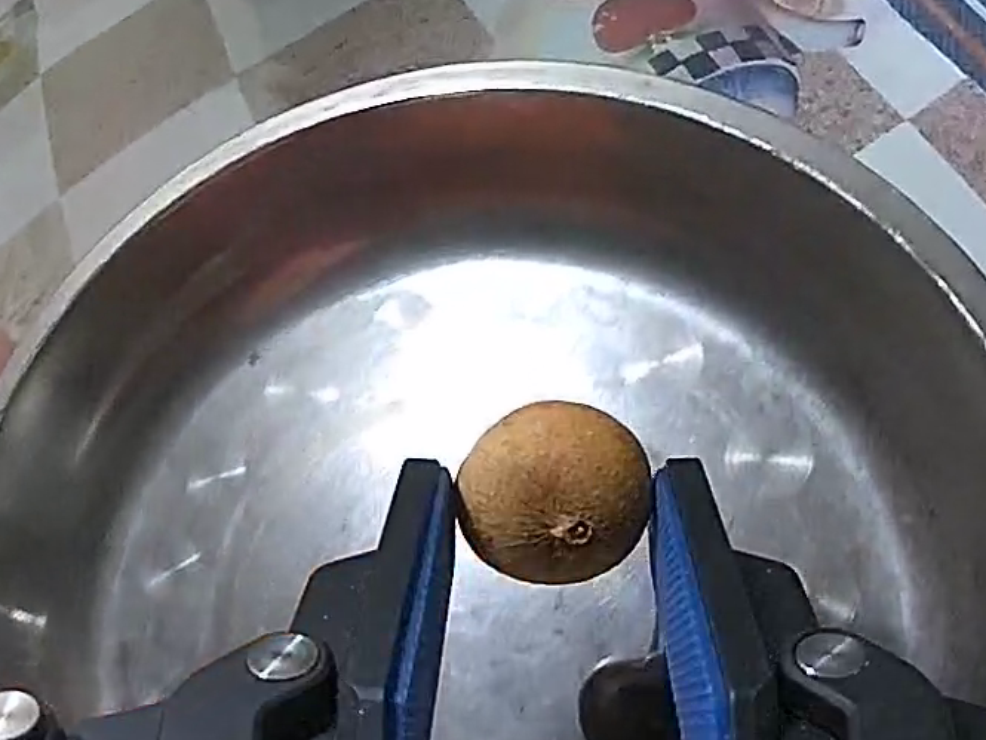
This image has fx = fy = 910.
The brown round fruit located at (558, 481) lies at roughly 11.3 centimetres from the camera.
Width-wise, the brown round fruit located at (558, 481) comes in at 2.5 centimetres.
